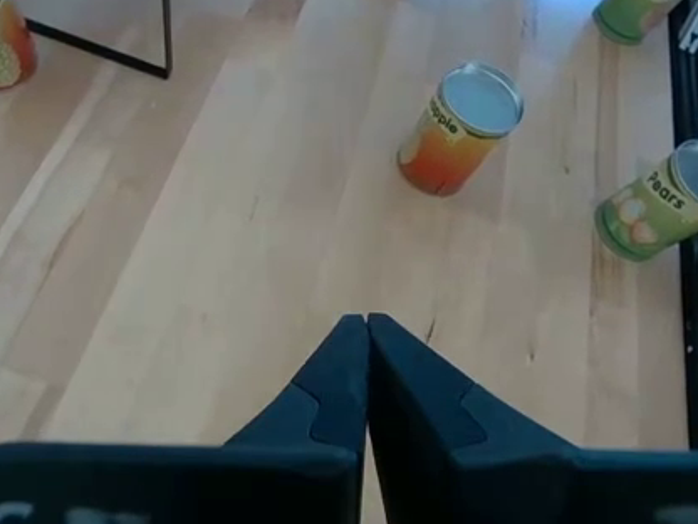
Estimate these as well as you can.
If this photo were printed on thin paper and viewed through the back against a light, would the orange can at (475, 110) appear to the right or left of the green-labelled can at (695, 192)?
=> Right
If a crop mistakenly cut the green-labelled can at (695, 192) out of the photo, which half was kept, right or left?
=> Left
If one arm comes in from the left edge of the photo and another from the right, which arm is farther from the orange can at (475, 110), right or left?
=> Left
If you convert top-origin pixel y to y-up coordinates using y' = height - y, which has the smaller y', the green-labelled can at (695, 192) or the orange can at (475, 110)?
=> The green-labelled can
